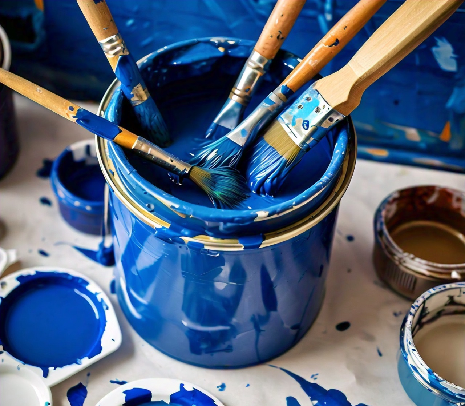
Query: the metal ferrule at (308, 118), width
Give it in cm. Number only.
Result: 2.2
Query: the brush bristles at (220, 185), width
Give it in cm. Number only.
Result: 1.7
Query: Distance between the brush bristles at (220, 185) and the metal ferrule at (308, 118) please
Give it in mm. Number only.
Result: 47
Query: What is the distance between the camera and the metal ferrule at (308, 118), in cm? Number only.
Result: 36.8
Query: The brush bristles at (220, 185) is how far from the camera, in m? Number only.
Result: 0.375
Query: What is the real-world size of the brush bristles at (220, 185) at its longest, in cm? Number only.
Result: 2.8
